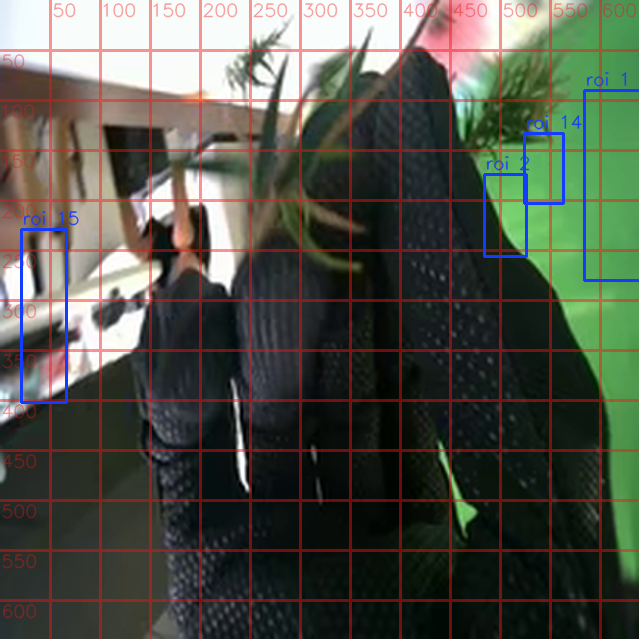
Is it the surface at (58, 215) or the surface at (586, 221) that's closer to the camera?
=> surface at (58, 215)
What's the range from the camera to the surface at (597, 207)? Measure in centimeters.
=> 101
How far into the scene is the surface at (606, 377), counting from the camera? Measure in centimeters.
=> 105
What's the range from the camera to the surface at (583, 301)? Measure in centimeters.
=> 106
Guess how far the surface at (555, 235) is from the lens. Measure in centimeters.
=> 110
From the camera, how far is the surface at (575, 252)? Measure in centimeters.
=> 107
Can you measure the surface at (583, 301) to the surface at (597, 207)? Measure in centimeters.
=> 17
